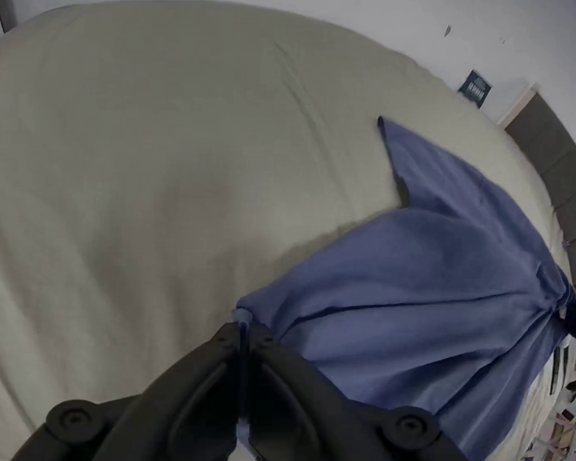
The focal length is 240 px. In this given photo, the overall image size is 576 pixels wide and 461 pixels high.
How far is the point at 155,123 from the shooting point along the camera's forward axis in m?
0.169

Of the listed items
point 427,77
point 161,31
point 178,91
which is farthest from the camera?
point 427,77

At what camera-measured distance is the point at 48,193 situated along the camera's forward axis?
11.3cm

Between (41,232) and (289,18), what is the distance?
65.7 cm

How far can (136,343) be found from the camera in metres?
0.106

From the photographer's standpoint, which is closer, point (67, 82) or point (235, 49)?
point (67, 82)

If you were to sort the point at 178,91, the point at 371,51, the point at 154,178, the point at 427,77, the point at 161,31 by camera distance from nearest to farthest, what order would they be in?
the point at 154,178 < the point at 178,91 < the point at 161,31 < the point at 371,51 < the point at 427,77

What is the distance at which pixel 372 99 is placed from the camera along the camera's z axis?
1.021 feet

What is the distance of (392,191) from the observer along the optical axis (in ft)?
0.743

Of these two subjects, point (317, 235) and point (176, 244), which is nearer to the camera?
point (176, 244)

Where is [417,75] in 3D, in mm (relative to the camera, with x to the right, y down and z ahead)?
(385, -424, 525)

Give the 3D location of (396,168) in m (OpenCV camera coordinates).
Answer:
(0.124, -0.068, 0.247)

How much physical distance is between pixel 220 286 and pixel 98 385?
9.9cm

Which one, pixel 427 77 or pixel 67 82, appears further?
pixel 427 77

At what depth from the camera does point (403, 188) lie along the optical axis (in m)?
0.236

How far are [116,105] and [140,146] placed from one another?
69 mm

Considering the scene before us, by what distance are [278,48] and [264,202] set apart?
299 mm

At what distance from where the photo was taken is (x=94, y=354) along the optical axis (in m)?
0.093

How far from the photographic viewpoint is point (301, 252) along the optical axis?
164mm

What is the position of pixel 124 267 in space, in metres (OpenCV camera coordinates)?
(-0.098, 0.023, 0.120)

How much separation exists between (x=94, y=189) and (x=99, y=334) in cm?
10.1

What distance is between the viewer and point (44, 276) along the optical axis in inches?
3.75

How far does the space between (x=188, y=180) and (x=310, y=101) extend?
0.176 meters
